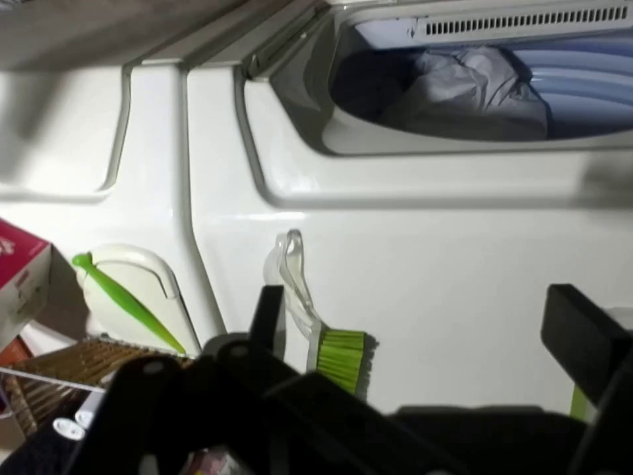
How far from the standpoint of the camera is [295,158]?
0.481 meters

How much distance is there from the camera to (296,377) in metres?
0.097

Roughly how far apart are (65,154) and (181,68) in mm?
157

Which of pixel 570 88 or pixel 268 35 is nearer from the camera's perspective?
pixel 268 35

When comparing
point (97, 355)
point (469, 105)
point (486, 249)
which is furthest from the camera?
point (469, 105)

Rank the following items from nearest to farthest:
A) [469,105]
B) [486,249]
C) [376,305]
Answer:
1. [486,249]
2. [376,305]
3. [469,105]

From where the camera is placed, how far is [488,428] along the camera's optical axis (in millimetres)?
90

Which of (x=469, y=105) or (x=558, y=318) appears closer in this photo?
(x=558, y=318)

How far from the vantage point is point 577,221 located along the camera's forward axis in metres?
0.413

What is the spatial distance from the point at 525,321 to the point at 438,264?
4.33 inches

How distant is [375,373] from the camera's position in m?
0.581

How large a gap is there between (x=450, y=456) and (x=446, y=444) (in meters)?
0.011

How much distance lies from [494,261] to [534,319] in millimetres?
82

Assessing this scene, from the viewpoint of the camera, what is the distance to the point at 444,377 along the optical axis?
557mm

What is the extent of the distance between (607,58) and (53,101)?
863 mm

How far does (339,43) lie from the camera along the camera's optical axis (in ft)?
2.482

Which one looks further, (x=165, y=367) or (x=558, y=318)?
(x=558, y=318)

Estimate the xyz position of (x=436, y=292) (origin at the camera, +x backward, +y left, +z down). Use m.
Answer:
(-0.488, -0.122, 0.056)

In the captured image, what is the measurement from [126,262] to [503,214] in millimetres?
394

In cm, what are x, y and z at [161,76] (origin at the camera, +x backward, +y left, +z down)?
(-49.3, 15.6, -16.3)

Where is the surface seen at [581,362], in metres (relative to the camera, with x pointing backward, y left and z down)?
(-0.134, -0.075, 0.035)

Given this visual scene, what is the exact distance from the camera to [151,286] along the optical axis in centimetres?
55.7

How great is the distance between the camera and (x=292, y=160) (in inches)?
18.99
